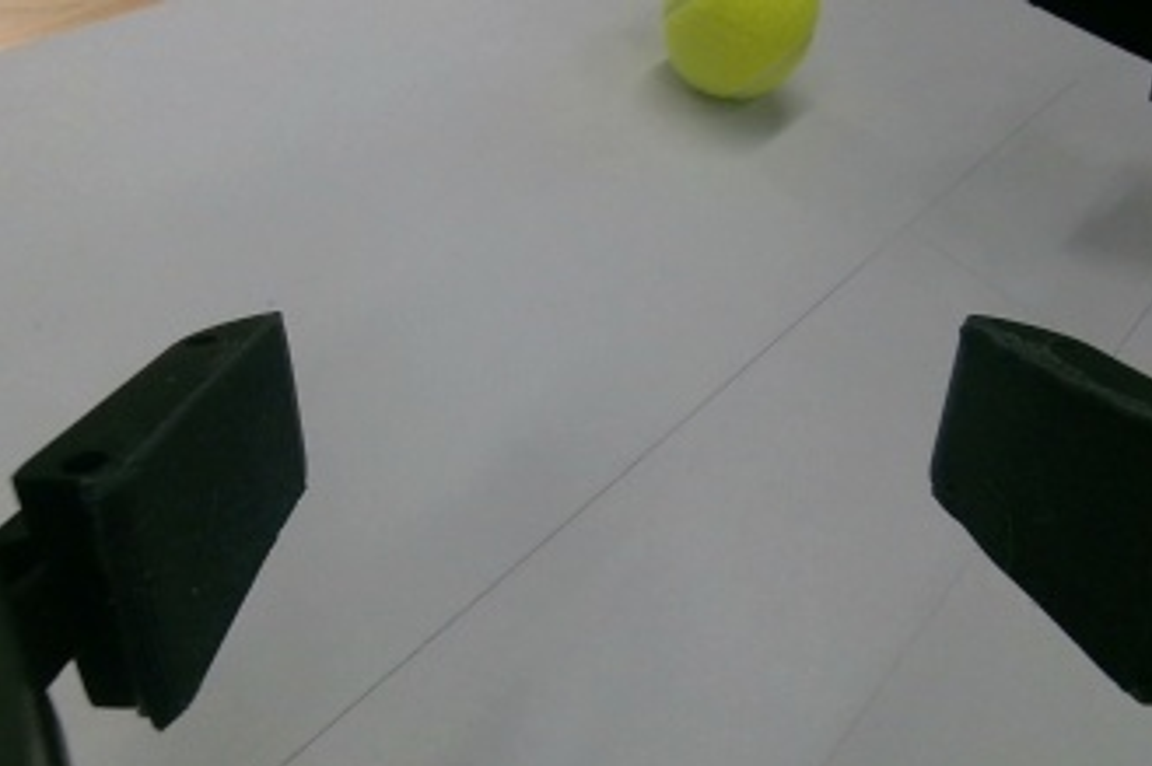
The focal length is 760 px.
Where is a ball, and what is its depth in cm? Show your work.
Location: (740, 40)
Edges: (667, 50), (807, 50)
Apparent size = 807 - 667 = 140 px
True size: about 5.9 cm
Distance = focal length * true size / apparent size = 760 * 5.9 / 140 = 32.0 cm
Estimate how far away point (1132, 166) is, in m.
0.368
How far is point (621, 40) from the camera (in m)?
0.367
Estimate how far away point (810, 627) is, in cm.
20.9
